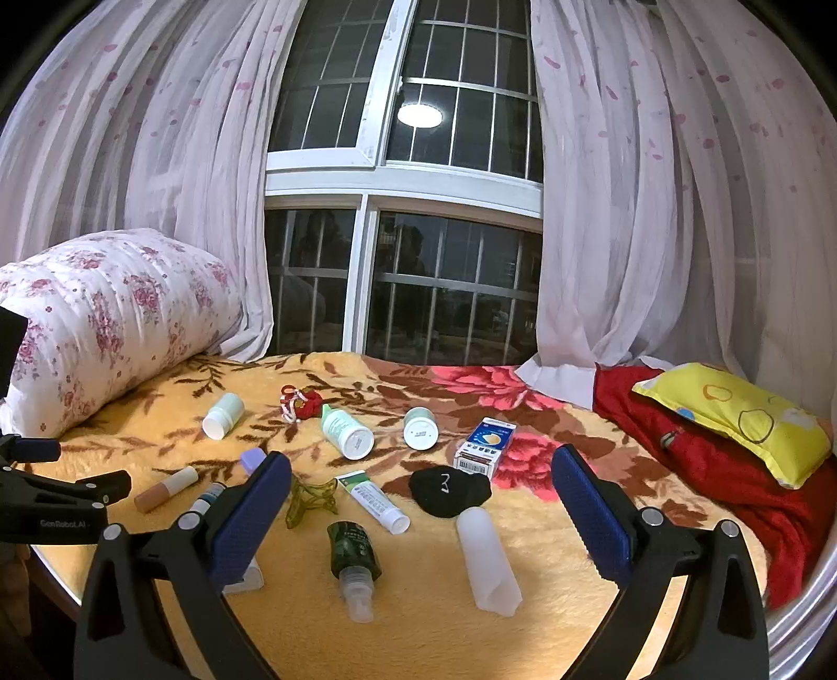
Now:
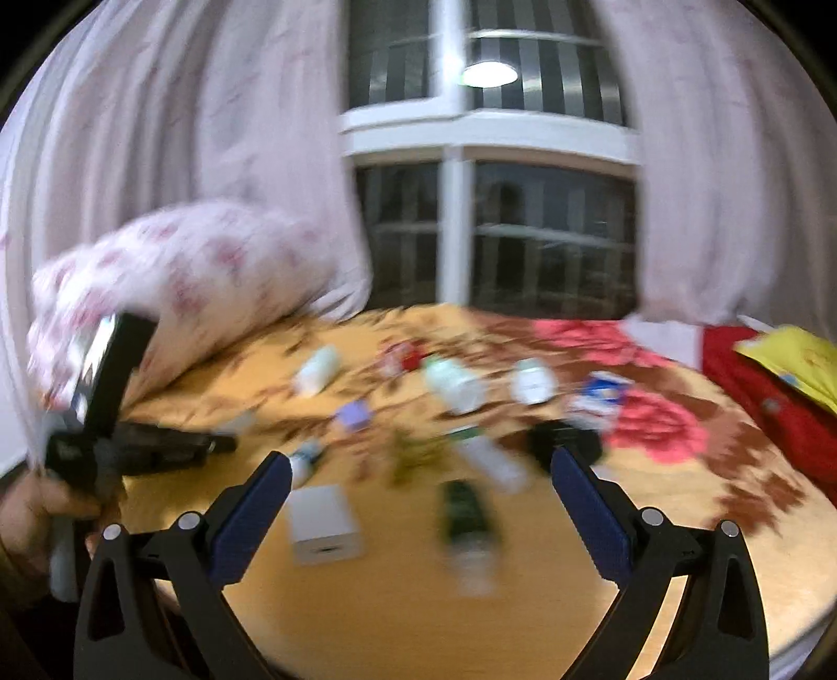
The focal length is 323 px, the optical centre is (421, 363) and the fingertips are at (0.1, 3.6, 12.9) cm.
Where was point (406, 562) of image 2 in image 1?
[302, 593]
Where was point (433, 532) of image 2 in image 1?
[324, 567]
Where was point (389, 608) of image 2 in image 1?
[291, 632]
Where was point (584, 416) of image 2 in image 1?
[470, 460]
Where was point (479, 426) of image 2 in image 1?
[368, 471]
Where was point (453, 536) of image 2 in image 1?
[341, 571]
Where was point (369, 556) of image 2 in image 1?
[268, 589]
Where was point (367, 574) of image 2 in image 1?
[269, 603]
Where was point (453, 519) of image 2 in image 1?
[339, 556]
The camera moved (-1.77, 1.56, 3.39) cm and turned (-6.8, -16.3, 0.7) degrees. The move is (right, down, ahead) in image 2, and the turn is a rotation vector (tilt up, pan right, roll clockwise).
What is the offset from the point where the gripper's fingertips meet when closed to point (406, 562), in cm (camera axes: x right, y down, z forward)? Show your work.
Same point in image 1: (302, 593)
Lens distortion: too large to triangulate
Depth: about 16.3 cm
Right of the camera: about -0.9 cm
Down from the camera: about 11.7 cm
From the fingertips = (right, down, depth) - fingertips = (-0.9, 11.7, 16.3) - (0.1, 3.6, 12.9) = (-1.0, 8.1, 3.4) cm
Would the fingertips close on that exact spot? no
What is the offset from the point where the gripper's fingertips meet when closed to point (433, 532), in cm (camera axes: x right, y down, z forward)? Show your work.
Same point in image 1: (324, 567)
Lens distortion: too large to triangulate
Depth: about 18.8 cm
Right of the camera: about 0.7 cm
Down from the camera: about 11.0 cm
From the fingertips = (right, down, depth) - fingertips = (0.7, 11.0, 18.8) - (0.1, 3.6, 12.9) = (0.6, 7.4, 5.9) cm
Would the fingertips close on that exact spot? no
